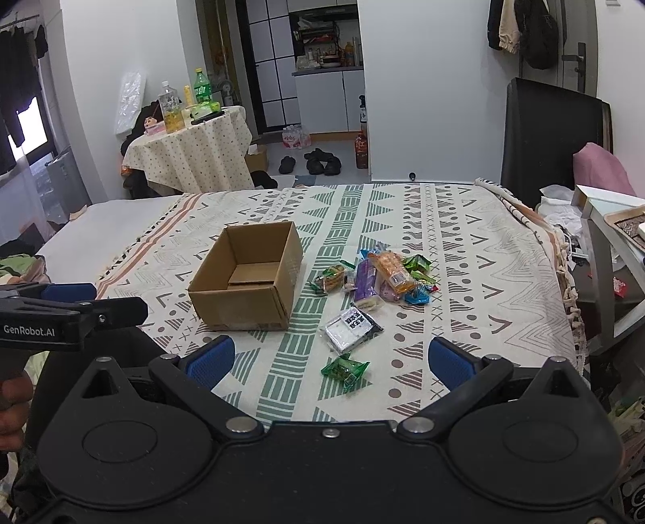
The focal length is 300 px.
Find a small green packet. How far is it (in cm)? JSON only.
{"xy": [344, 371], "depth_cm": 39.3}
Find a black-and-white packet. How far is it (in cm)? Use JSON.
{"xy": [350, 328], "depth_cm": 45.7}
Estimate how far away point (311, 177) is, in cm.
216.5
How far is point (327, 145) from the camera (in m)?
2.73
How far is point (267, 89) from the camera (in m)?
3.10
